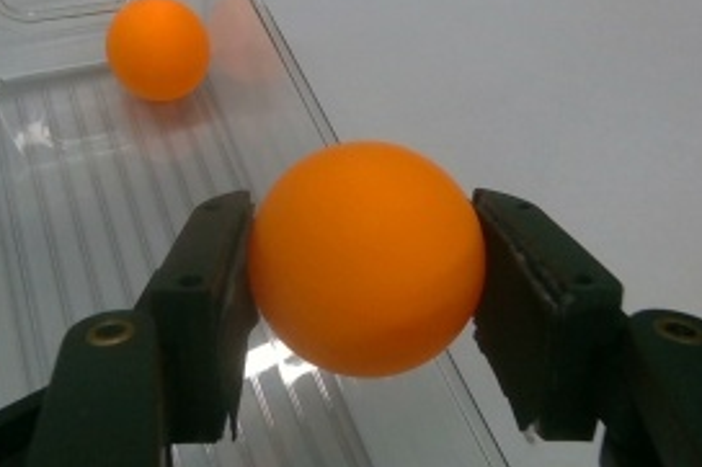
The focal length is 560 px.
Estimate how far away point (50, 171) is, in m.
0.21
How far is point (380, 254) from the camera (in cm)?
7.3
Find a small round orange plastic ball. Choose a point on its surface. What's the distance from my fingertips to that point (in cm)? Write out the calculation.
Where the fingertips would meet: at (355, 238), depth ≈ 11.4 cm
Small round orange plastic ball: at (156, 37), depth ≈ 20.7 cm
Ahead = object depth − fingertip depth = 20.7 − 11.4 = 9.3 cm
Right of the fingertips ≈ -6.6 cm
Down from the fingertips ≈ -6.8 cm
Distance = √(ahead² + right² + down²) = √(9.3² + (-6.6)² + (-6.8)²) = 13.3 cm
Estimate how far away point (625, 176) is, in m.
0.26
